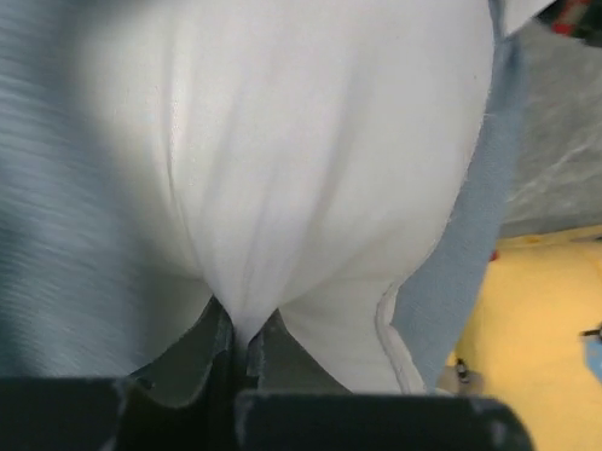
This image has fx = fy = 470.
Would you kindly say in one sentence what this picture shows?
A dark gripper is pinching a piece of white fabric, with blue-grey and yellow items around it.
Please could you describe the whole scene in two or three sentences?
Bunched white fabric fills the middle of the view and is gathered between the dark fingers of a gripper at the bottom. Blue-grey material lies along the left and to the right of the white fabric. A soft-looking yellow item is at the lower right, with a grey surface above it and part of a dark item with red and green on it in the top right corner.
Report the point-to-point distance between the point at (572, 360) and the spot at (260, 294). [m] Leave out the unit.
0.320
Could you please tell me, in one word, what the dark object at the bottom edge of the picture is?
Gripper
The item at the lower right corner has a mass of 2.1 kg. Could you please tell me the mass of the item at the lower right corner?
The item at the lower right corner has a mass of 2.1 kg.
How far away does the point at (572, 360) sit from the point where this was shot in m? Leave out the unit.
0.359
